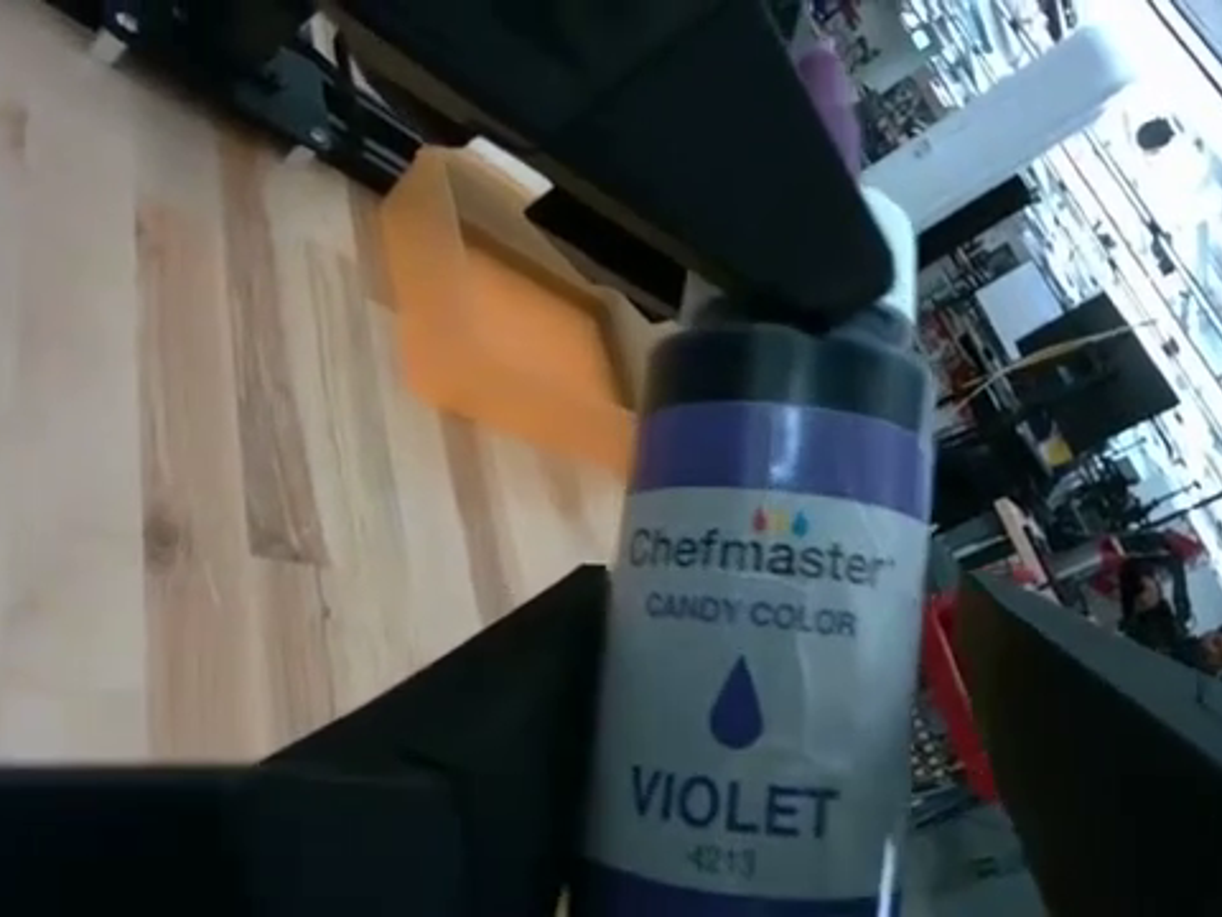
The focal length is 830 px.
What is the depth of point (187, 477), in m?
0.354
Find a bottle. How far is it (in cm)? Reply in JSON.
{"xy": [749, 775], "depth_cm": 7.8}
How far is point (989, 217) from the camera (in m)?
3.515
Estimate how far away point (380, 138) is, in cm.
57.2
